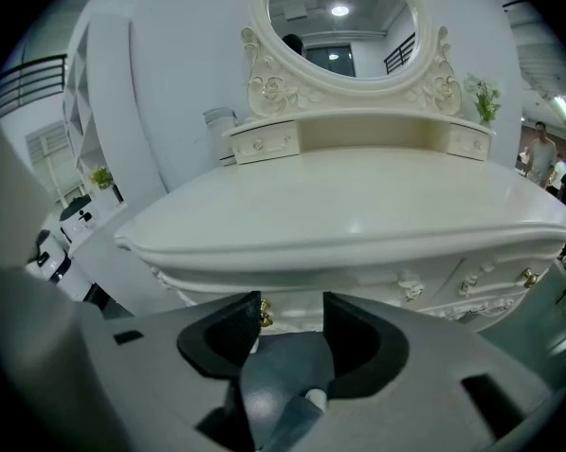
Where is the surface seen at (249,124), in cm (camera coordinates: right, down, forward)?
(-7.8, -23.2, 28.2)

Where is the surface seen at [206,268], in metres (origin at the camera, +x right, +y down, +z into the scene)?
(-0.053, 0.030, 0.091)

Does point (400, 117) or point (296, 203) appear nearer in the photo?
point (296, 203)

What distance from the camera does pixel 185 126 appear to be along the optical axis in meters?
0.460

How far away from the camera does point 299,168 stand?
173 millimetres

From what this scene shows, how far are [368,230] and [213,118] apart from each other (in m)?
0.492

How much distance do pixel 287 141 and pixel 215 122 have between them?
24.9cm

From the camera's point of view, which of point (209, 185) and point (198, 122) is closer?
point (209, 185)

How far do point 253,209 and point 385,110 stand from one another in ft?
1.118

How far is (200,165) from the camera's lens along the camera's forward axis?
559 mm

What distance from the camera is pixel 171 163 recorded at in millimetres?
585

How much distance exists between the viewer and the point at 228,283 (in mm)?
102

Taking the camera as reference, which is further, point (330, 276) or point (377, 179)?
point (377, 179)

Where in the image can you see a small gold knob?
(264, 315)

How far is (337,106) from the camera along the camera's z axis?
0.299 metres

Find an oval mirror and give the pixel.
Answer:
(338, 24)

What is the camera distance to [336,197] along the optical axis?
0.096m

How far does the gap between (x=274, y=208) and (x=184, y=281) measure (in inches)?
4.09

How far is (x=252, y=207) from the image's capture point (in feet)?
0.383
